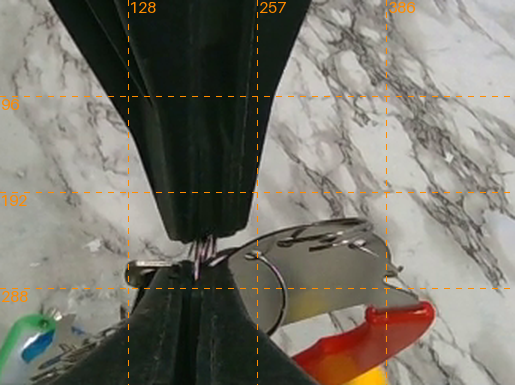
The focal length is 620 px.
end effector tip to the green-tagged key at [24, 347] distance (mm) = 132
